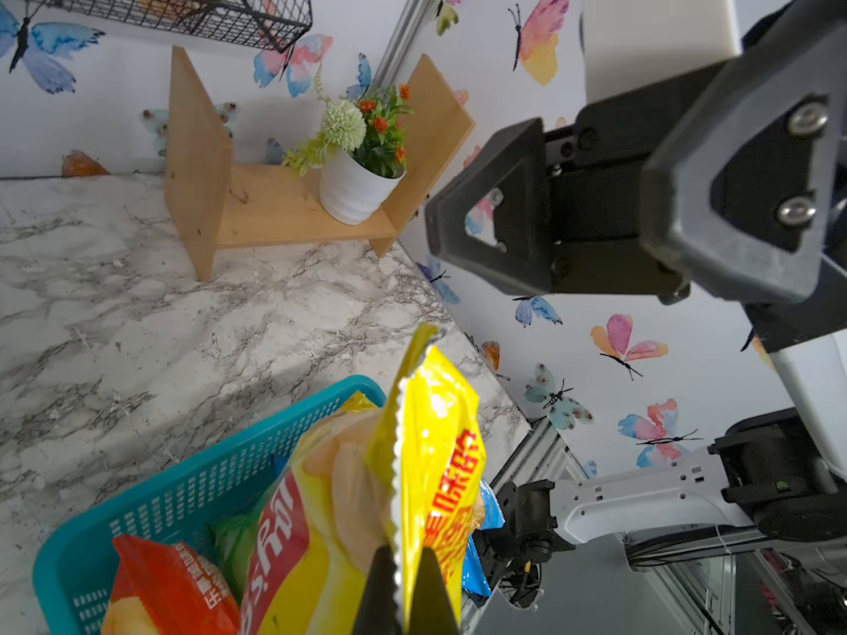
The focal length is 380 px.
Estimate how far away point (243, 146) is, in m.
0.713
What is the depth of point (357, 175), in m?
0.586
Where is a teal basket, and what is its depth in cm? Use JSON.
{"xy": [210, 487], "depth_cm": 40.0}
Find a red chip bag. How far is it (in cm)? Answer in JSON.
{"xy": [172, 613], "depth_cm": 23.3}
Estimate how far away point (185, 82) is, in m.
0.437
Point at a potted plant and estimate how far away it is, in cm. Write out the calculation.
Position in the image: (358, 152)
Opposite edges: (323, 120), (404, 174)
Span in the image = √((404 - 323)² + (174 - 120)²) = 97 px
Physical span ≈ 14.6 cm
Depth = focal length × physical span / span in the image = 380 × 14.6 / 97 = 57.2 cm
